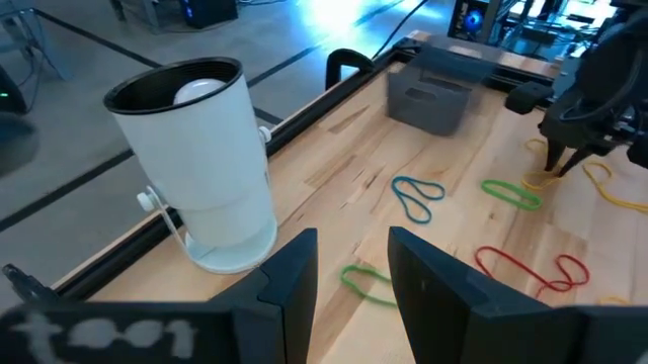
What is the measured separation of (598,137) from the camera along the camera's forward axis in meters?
0.35

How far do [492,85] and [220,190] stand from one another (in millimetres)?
585

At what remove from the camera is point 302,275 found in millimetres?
72

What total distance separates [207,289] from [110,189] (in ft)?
5.14

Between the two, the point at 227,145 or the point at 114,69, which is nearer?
the point at 227,145

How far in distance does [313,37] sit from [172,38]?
1266 mm

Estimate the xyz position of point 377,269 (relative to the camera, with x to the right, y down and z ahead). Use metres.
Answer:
(0.055, 0.091, 0.356)

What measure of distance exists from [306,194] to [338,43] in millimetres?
2755

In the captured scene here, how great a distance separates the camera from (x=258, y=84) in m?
2.35

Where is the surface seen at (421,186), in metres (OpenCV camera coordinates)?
(0.130, 0.001, 0.446)

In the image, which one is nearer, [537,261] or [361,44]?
[537,261]

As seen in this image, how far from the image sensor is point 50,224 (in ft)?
4.74

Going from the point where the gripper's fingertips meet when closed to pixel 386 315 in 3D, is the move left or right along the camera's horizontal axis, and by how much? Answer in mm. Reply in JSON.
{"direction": "right", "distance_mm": 49}

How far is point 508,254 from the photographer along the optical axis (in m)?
0.37

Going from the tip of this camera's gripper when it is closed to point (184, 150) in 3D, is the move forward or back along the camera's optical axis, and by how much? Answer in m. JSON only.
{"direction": "forward", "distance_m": 0.131}

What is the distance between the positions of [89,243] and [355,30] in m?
2.75

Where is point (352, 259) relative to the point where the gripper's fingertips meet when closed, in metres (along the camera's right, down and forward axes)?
(0.020, 0.063, 0.256)

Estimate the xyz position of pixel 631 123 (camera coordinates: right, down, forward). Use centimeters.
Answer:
(32.7, -6.6, 34.7)

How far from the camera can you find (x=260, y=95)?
87.86 inches

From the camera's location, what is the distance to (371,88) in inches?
24.83

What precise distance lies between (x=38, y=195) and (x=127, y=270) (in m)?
1.69

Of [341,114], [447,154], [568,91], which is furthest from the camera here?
[341,114]

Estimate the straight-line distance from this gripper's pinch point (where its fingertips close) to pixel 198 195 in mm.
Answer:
198

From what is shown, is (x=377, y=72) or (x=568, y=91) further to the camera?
(x=377, y=72)

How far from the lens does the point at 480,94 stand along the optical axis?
618mm

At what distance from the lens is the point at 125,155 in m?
1.78

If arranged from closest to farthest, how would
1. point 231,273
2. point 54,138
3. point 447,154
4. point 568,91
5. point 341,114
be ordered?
point 231,273
point 568,91
point 447,154
point 341,114
point 54,138
